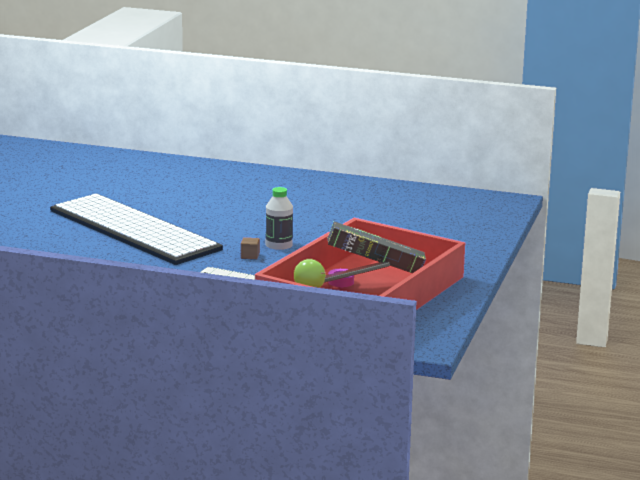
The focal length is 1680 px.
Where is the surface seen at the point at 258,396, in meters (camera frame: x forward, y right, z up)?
(2.722, -0.100, -0.254)

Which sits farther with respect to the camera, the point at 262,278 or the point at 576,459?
the point at 576,459

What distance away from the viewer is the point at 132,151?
4.147 meters

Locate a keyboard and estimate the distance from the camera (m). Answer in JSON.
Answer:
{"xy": [137, 229], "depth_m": 3.591}

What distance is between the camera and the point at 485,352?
4.071 metres

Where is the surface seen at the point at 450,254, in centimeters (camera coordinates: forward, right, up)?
(333.8, 26.0, -2.9)

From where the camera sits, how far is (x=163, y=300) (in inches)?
106.78

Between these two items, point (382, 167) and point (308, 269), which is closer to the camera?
point (308, 269)

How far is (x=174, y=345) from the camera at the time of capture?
273.5cm

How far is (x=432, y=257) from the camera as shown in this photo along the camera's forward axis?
11.250 ft

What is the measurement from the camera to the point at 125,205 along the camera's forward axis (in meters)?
3.738

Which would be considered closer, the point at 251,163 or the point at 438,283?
the point at 438,283

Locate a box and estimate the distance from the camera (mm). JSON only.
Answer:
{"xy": [375, 248], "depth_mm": 3318}

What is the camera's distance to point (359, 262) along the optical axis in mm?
3471

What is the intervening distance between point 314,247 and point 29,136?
1160 millimetres

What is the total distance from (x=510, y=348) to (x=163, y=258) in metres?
1.000

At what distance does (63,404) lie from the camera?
111.74 inches

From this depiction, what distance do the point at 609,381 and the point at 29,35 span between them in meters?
2.851

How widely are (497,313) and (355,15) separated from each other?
2.222 meters
